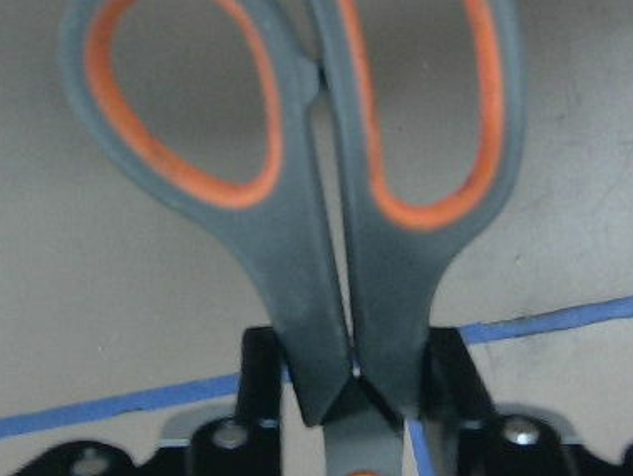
1. Which is the more distant of the spot at (620, 170) and the spot at (329, 391)?
spot at (620, 170)
2. Tell me if the spot at (330, 260) is farther away than the spot at (551, 406). (yes/no)
No.
3. Is the spot at (230, 138) less than 200 mm out from the lens? (yes/no)
No.
4. Give the depth of the spot at (608, 269) relative to the camera. I need it in mm. A rough figure will do.
348
